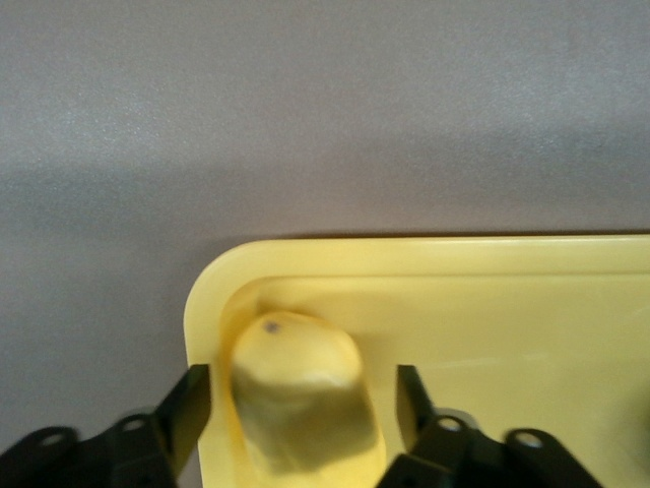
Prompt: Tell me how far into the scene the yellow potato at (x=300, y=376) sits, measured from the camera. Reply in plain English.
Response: It's roughly 14.5 centimeters from the lens.

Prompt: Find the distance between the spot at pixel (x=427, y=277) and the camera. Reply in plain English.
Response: The spot at pixel (x=427, y=277) sits about 15.7 centimeters away.

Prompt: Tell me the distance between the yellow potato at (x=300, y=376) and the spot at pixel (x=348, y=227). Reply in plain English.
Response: Around 6.0 centimeters, point to point.

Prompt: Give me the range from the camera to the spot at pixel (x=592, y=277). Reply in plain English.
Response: I'd estimate 15.7 centimeters.

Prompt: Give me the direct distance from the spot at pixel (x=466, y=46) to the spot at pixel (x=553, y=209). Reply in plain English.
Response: About 7.3 centimeters.

